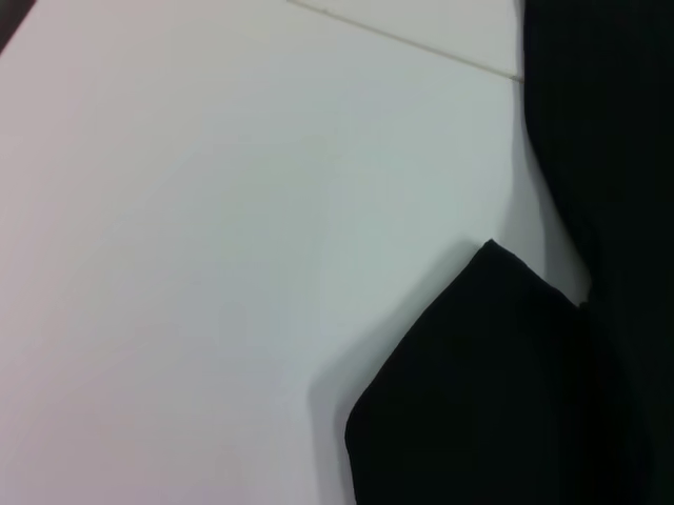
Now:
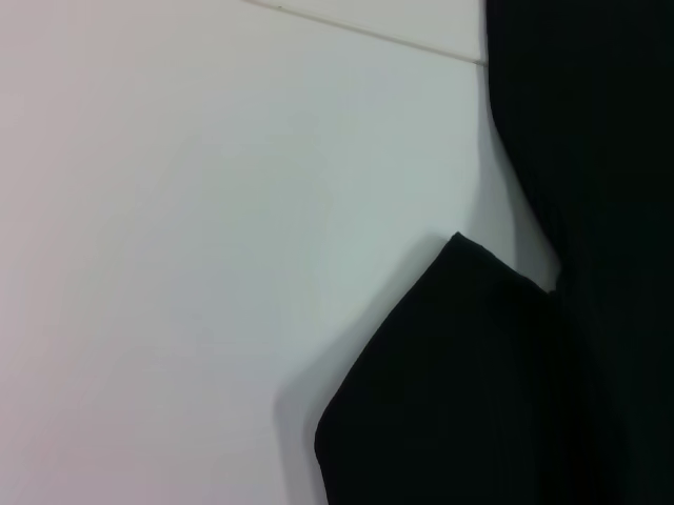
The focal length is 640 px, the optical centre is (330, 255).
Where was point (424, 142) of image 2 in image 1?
[460, 151]
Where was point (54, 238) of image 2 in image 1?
[100, 215]
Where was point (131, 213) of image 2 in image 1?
[175, 197]
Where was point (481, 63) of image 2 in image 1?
[517, 79]
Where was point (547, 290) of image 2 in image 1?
[576, 303]
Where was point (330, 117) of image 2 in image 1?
[369, 120]
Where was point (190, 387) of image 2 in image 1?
[226, 369]
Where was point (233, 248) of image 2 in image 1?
[272, 239]
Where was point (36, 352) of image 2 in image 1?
[79, 324]
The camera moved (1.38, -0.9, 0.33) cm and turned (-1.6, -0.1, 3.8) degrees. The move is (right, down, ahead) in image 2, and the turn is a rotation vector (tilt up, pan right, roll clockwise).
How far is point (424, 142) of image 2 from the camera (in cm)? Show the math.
In image 1: (460, 151)
Lens distortion: small
Corrected for the turn = (460, 151) rotated by (1.6, 0.1, -3.8) degrees = (454, 124)
Shift in x = 454 - 424 = 30 px
Pixels from centre = 454 - 330 = 124 px
Depth = (focal length × move right - pixels from centre × move ahead) / shift = (640 × 1.38 - 124 × 0.33) / 30 = (883.2 - 40.92) / 30 = 842.28 / 30 = 28.1 cm
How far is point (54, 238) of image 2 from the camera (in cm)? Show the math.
In image 1: (100, 215)
Lens distortion: small
Corrected for the turn = (100, 215) rotated by (1.6, 0.1, -3.8) degrees = (98, 212)
Shift in x = 98 - 54 = 44 px
Pixels from centre = 98 - 330 = -232 px
Depth = (focal length × move right - pixels from centre × move ahead) / shift = (640 × 1.38 - (-232) × 0.33) / 44 = (883.2 - (-76.56)) / 44 = 959.76 / 44 = 21.8 cm
